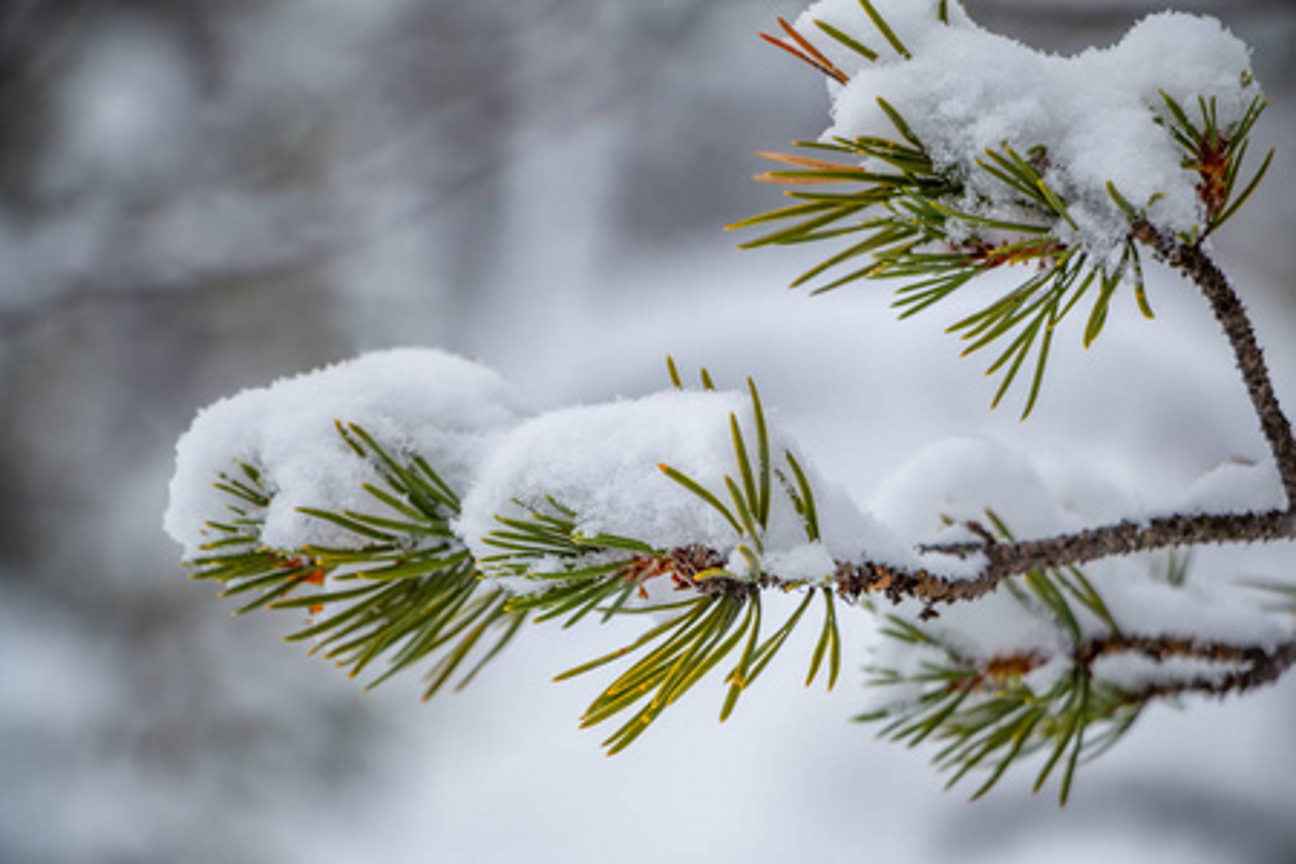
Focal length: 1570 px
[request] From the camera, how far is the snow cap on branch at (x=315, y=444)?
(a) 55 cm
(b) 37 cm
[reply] b
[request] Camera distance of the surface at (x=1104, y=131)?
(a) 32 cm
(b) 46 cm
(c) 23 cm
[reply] a
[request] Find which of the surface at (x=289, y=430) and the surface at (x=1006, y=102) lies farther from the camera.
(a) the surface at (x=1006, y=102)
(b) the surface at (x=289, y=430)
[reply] b
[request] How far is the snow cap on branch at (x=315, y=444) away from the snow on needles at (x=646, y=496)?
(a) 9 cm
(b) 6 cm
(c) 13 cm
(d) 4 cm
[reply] a
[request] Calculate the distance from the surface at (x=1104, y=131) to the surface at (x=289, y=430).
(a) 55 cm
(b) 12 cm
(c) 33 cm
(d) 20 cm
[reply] d
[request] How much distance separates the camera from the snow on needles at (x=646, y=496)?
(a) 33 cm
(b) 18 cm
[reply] a
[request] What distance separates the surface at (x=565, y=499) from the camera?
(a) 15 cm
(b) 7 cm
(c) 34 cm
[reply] c
